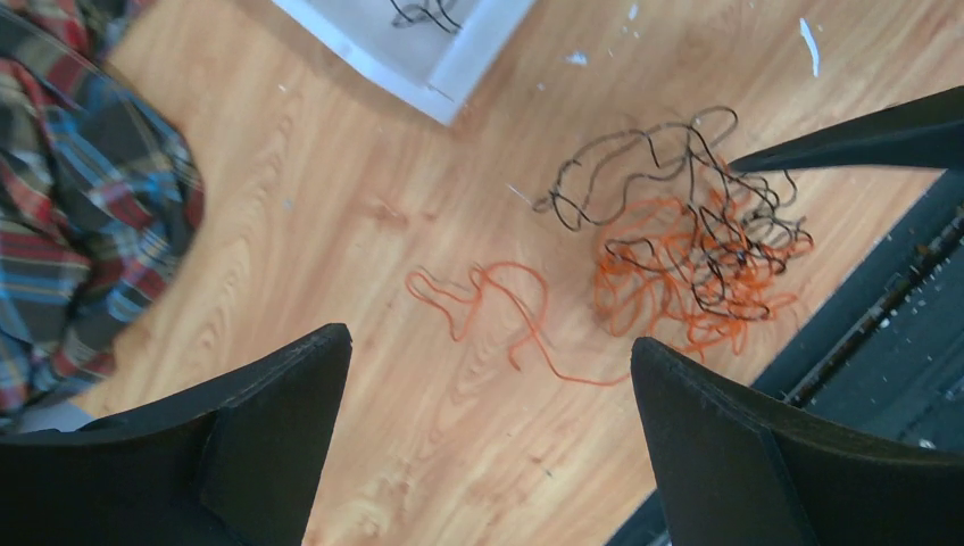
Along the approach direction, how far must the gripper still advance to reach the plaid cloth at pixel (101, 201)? 189 mm.
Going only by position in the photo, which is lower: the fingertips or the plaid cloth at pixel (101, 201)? The fingertips.
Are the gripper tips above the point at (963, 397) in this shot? Yes.
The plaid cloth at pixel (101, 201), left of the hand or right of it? Left.
